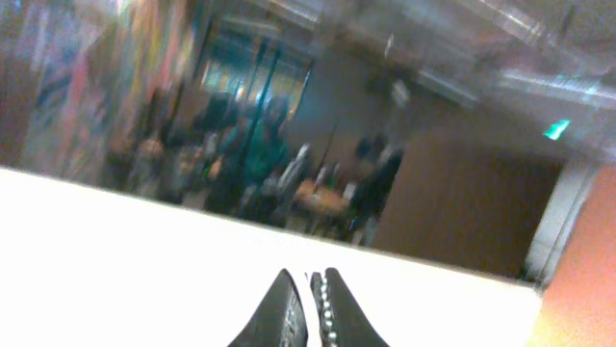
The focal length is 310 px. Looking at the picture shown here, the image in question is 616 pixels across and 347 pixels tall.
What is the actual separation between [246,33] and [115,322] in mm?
2550

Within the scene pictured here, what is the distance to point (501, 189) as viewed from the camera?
3.594ft

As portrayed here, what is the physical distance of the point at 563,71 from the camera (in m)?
2.41

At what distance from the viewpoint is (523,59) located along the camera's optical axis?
7.960 ft

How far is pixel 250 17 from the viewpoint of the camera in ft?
8.56

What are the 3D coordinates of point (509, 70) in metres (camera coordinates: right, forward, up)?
(1.685, 2.619, 0.875)

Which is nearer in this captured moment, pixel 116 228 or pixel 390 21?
pixel 116 228

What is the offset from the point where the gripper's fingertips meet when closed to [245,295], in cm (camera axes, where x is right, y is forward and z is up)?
(-12.3, 50.6, -19.9)

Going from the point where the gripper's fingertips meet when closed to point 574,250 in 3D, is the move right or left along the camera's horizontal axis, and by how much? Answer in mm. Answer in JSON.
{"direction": "right", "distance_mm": 701}

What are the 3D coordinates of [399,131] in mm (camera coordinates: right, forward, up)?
(881, 3080, 422)

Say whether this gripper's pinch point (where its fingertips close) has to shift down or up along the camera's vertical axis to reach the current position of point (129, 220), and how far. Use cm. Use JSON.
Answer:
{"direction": "down", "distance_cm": 4.8}

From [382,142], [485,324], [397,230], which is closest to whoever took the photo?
[485,324]

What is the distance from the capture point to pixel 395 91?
308.7 cm

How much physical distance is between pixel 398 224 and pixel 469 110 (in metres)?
2.22

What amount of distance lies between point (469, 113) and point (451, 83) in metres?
0.35

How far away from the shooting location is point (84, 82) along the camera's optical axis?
165.9 centimetres

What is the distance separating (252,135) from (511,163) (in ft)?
6.21

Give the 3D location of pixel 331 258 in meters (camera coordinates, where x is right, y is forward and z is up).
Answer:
(0.047, 0.688, -0.185)

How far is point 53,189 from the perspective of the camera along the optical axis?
546mm

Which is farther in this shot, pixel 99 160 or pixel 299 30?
pixel 299 30

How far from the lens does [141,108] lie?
2.09 meters

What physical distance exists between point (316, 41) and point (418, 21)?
0.89 metres

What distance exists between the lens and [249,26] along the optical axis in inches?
103.26

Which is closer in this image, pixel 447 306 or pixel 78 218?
pixel 78 218

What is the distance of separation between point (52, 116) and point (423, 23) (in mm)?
2534

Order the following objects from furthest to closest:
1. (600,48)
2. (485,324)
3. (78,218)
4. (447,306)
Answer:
(600,48), (485,324), (447,306), (78,218)

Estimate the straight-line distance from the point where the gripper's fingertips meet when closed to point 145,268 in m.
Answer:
0.55
